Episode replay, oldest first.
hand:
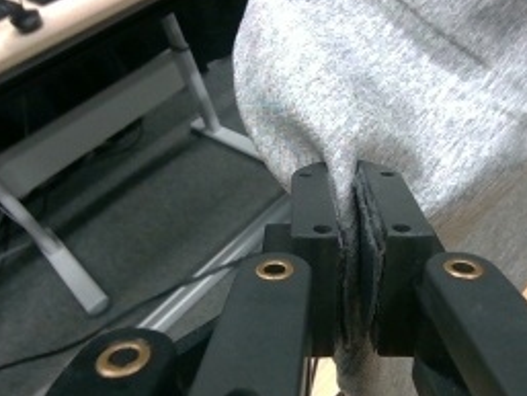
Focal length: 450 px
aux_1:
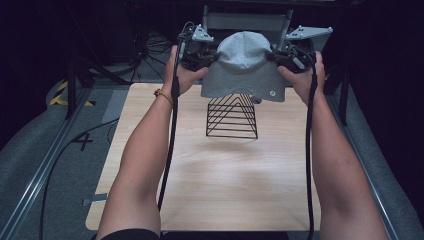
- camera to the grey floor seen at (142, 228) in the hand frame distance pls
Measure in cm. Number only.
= 154.6
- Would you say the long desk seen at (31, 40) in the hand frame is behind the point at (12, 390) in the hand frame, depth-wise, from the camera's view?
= no
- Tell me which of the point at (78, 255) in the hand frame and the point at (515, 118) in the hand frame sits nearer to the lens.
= point at (515, 118) in the hand frame
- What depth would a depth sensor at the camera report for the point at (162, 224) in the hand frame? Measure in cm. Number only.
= 153.7
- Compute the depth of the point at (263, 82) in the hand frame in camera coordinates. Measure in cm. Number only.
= 13.5
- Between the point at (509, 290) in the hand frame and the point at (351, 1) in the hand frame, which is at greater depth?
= point at (351, 1) in the hand frame
